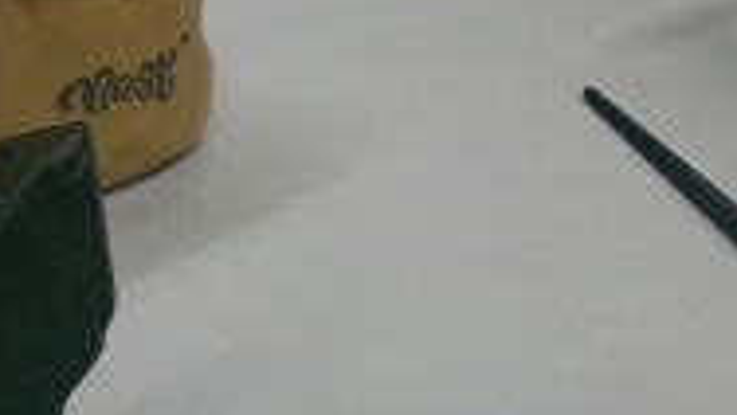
- deeper of the spot at (284, 1) and the spot at (186, 291): The spot at (284, 1).
- farther-by the spot at (307, 174) vs the spot at (96, 319): 16 centimetres.
- distance the yellow bear cup at (45, 9) to the spot at (284, 279): 8 centimetres.
